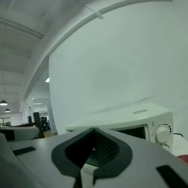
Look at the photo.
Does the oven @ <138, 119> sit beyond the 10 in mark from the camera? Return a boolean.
False
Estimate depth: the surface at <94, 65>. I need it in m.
0.530 m.
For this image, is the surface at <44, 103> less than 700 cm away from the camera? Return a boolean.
True
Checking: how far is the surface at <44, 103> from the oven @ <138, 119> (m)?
4.904 m.
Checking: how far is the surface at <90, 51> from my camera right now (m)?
0.558 m.
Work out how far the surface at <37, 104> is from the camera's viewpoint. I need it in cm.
338.2 cm.
